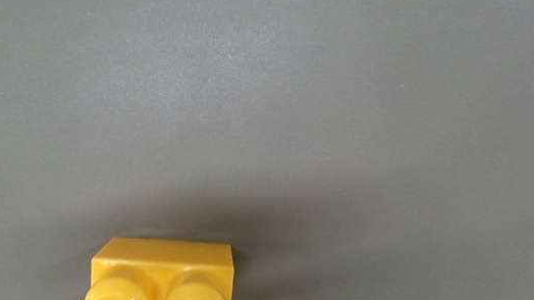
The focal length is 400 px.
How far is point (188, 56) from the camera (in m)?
0.195
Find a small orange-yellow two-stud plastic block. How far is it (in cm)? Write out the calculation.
Position in the image: (170, 285)
Edge pixels: (91, 287), (231, 296)
Size in the image = sqrt((231 - 91)^2 + (296 - 287)^2) = 140 px
Actual size: about 5.8 cm
Depth = focal length * actual size / size in the image = 400 * 5.8 / 140 = 16.6 cm
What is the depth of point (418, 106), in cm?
19.8
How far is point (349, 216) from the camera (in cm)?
20.4
